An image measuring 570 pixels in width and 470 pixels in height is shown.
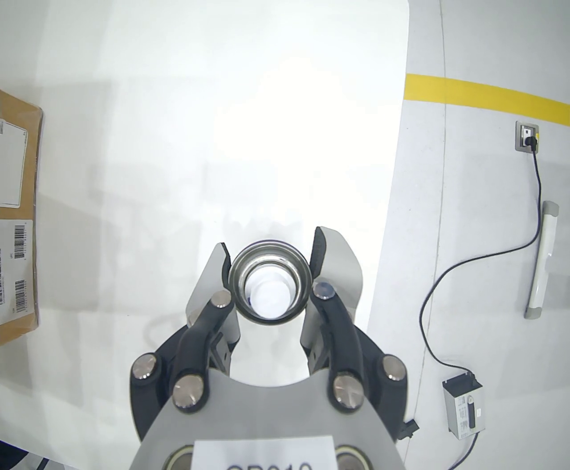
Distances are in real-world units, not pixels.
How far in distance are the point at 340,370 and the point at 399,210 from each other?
2.648ft

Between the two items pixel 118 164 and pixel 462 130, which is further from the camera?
pixel 462 130

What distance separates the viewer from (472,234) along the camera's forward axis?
0.751 meters

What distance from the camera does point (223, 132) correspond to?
19.0cm

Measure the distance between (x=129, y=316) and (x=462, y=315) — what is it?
0.975 m

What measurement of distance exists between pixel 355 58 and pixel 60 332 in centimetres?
39.6

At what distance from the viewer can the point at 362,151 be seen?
0.624 ft

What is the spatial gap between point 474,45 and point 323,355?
50.53 inches

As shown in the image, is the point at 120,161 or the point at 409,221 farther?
the point at 409,221

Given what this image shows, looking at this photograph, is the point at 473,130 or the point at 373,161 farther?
the point at 473,130

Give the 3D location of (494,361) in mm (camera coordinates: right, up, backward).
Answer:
(801, -501, -744)

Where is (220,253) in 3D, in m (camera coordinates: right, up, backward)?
(-0.031, -0.013, -0.110)

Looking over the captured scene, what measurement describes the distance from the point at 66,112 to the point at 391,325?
0.940 metres

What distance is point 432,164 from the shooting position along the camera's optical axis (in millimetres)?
758

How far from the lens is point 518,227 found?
767 mm

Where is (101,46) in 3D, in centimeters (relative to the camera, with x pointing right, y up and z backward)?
(-17.0, 17.1, -18.4)

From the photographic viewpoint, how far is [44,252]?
0.661 feet

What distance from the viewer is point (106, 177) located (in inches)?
7.65

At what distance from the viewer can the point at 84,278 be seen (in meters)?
0.204

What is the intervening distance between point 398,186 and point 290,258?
79.0 cm

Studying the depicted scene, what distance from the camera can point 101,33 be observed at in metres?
0.183
